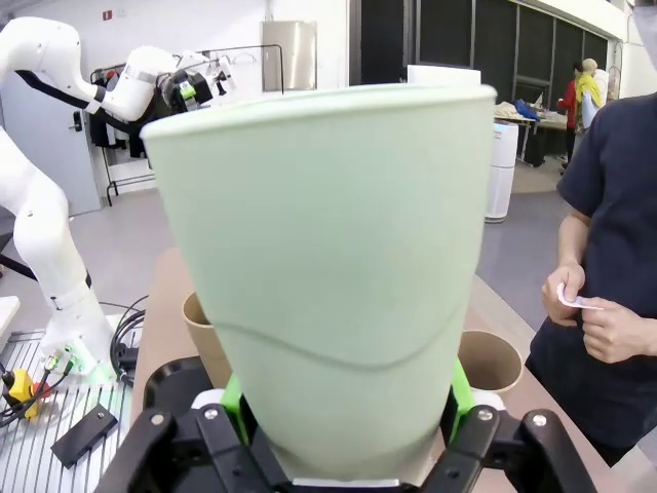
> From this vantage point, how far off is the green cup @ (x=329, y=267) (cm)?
approx. 6.4 centimetres
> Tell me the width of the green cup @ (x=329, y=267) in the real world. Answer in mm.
approx. 64 millimetres
